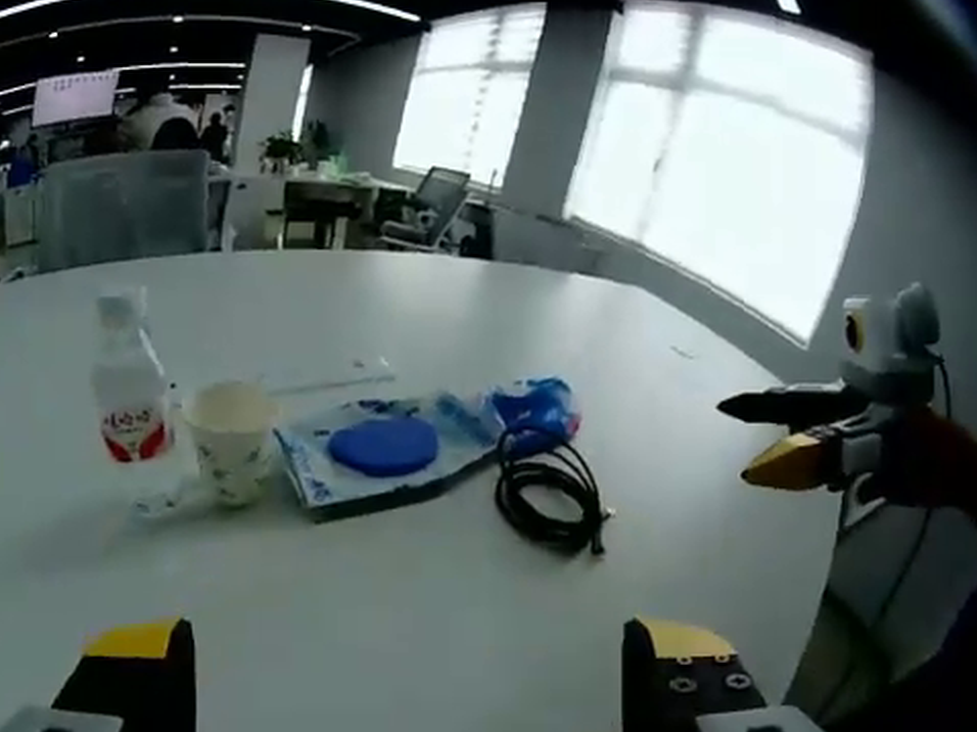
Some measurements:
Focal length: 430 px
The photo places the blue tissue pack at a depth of 47.5cm.
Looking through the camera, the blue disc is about 39.1cm away.
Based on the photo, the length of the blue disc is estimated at 10.1cm.
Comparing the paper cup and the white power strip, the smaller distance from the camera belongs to the paper cup.
